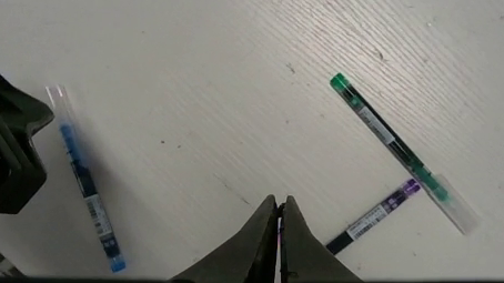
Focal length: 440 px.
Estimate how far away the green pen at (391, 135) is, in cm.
30.3
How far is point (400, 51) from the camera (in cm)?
29.8
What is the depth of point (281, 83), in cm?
30.4
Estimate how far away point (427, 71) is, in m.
0.30
